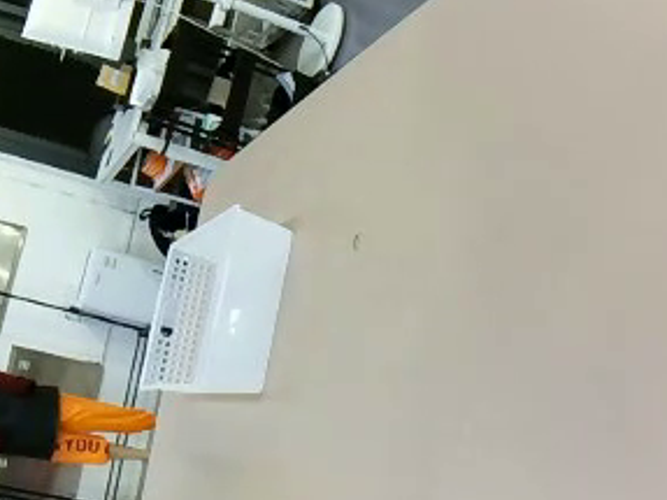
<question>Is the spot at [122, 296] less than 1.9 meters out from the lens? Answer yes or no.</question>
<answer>No</answer>
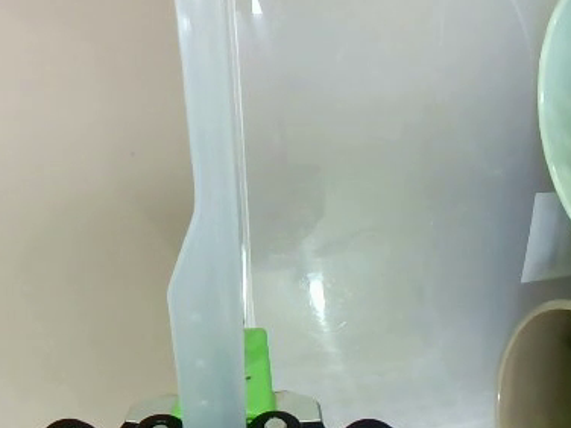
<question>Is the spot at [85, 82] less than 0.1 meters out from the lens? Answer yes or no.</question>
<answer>No</answer>
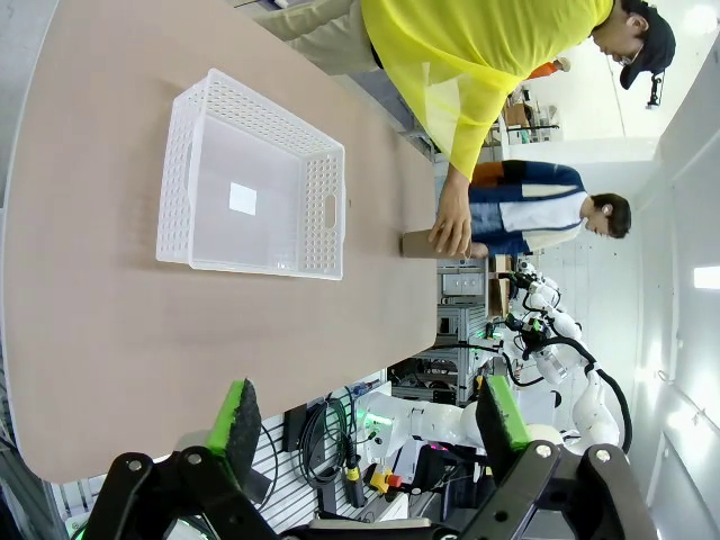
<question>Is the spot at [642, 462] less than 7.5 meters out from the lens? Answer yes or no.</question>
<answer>Yes</answer>
